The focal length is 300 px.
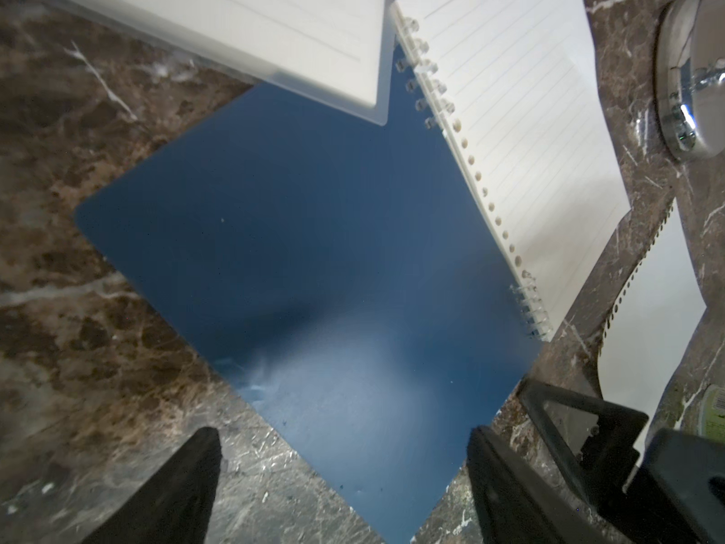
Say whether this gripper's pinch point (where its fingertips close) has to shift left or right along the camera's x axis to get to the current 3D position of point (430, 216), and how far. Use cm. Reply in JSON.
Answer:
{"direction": "right", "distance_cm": 4.2}

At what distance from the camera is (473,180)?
178mm

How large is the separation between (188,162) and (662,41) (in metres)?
0.405

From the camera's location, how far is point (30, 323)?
87mm

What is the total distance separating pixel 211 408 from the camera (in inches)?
4.52

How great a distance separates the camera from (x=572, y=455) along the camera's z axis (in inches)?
8.13

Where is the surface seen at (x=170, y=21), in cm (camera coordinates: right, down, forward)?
(-6.4, -7.8, 9.7)

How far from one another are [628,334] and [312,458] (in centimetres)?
30.4

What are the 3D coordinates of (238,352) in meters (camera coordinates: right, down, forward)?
(-0.050, 0.030, 0.119)

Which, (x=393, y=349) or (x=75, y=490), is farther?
(x=393, y=349)

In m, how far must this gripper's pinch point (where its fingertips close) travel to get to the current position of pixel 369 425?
0.062

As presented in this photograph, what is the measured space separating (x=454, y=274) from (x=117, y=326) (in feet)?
0.512

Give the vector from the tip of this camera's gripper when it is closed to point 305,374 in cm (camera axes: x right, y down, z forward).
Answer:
(-1.9, -0.8, 3.9)

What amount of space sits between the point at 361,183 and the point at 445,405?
12.5 cm

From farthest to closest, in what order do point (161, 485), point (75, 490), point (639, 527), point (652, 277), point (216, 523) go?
point (652, 277) → point (639, 527) → point (216, 523) → point (75, 490) → point (161, 485)

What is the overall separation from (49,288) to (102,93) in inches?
2.40

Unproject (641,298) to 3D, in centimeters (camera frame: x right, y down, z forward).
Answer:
(25.8, 2.3, 30.2)

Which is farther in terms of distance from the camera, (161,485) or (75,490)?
(75,490)

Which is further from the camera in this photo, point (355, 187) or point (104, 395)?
point (355, 187)

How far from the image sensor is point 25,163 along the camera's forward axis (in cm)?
8.5

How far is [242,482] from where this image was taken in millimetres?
122

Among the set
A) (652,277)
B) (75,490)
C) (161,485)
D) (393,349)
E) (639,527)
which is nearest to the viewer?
(161,485)

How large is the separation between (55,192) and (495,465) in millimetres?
148

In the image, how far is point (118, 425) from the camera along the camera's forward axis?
0.100 m

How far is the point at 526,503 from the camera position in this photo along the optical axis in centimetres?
7.0

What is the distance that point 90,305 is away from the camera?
0.094 meters

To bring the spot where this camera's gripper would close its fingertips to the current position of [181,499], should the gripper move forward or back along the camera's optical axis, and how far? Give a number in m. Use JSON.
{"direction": "back", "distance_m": 0.023}
